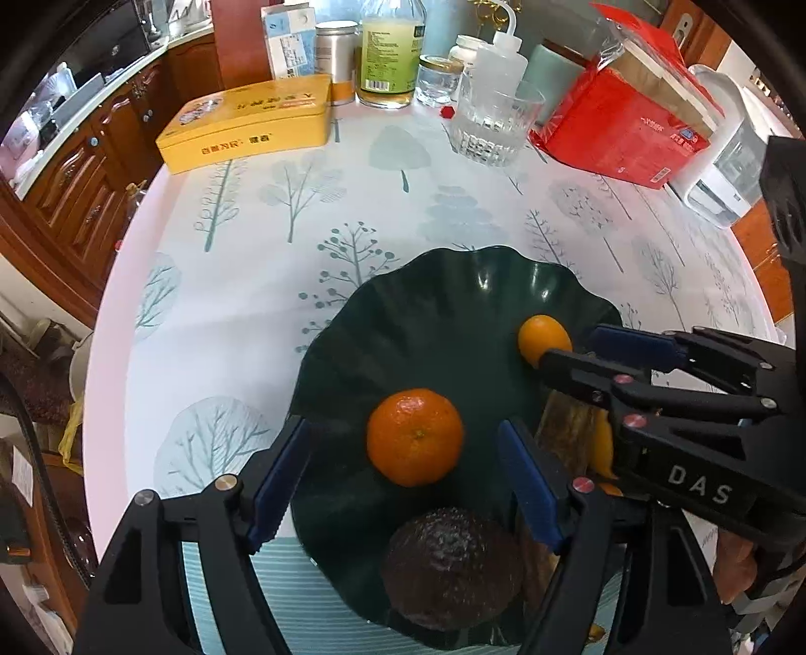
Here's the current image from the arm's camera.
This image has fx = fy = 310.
To pick up the mandarin, how wide is it across? Tell me briefly. 4.5 cm wide.
camera to the dish distance pls
Tell me briefly. I'd say 18.3 cm.
What's the depth of the mandarin in this frame? Tell me briefly. About 12.8 cm.
